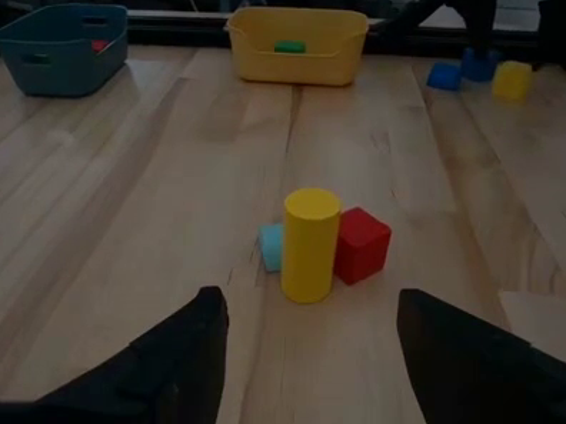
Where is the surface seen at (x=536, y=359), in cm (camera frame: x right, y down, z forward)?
(3.9, 2.3, 7.1)

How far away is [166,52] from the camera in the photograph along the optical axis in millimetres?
612

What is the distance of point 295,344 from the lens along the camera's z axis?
0.236 m

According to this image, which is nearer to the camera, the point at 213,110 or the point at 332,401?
the point at 332,401

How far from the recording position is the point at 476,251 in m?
0.298

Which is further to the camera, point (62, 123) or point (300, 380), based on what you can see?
point (62, 123)

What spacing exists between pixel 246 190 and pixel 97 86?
0.258 metres

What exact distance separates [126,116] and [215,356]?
1.341 ft

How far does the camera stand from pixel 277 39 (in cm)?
57.3

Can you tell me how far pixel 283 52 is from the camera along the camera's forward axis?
53.8cm

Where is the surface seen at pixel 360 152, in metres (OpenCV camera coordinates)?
(0.067, -0.051, 0.402)

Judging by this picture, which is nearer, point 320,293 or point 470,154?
point 320,293

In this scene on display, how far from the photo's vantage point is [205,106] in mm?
475

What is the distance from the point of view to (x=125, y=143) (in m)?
0.409

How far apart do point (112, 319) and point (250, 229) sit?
107 millimetres

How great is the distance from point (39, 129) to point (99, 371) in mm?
427

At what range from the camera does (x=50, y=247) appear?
29.4 cm
